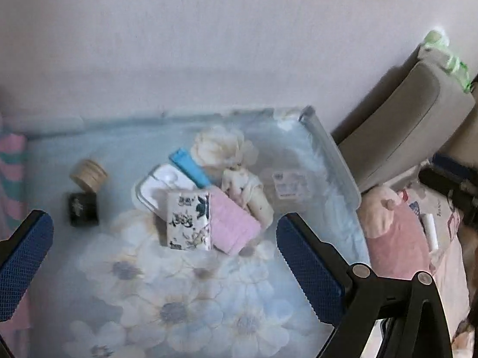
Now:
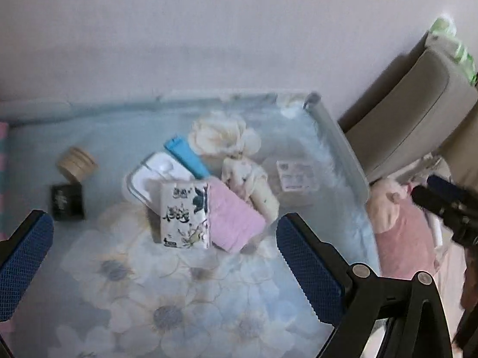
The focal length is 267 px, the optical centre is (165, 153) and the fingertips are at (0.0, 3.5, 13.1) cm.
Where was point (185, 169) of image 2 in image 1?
[188, 179]
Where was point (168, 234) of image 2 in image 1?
[174, 237]
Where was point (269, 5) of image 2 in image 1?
[266, 29]
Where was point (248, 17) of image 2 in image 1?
[247, 40]
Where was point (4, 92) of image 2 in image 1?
[23, 108]
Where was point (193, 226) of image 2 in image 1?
[196, 230]
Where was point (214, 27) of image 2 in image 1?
[215, 50]
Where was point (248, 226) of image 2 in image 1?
[246, 230]
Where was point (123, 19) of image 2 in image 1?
[134, 45]
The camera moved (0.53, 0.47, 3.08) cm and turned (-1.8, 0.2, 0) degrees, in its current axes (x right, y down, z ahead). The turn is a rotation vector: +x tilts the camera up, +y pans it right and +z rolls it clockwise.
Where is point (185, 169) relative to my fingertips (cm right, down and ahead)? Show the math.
In image 1: (188, 179)
Lens distortion: small
Corrected for the turn = (188, 179) rotated by (1.8, -0.2, 0) degrees = (187, 171)
Disparity in x = 187 - 185 = 2 px, too small to triangulate
Depth by eye ≈ 29.4 cm
Right of the camera = (x - centre x) · depth / focal length = (185 - 165) · 29.4 / 267 = 2.2 cm
Down from the camera = (y - centre y) · depth / focal length = (169 - 153) · 29.4 / 267 = 1.8 cm
Offset = (right, down, depth) - fingertips = (2.2, 1.8, 29.4) - (0.0, 3.5, 13.1) = (2.2, -1.7, 16.3) cm
Is that point where the fingertips would close? no
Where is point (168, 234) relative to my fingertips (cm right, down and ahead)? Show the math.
In image 1: (174, 237)
Lens distortion: small
Corrected for the turn = (174, 237) rotated by (1.8, -0.2, 0) degrees = (173, 228)
Disparity in y = 228 - 234 = -6 px, too small to triangulate
Depth by eye ≈ 25.2 cm
Right of the camera ≈ 0.3 cm
Down from the camera ≈ 8.0 cm
Offset = (right, down, depth) - fingertips = (0.3, 8.0, 25.2) - (0.0, 3.5, 13.1) = (0.3, 4.5, 12.1) cm
Is that point where the fingertips would close? no
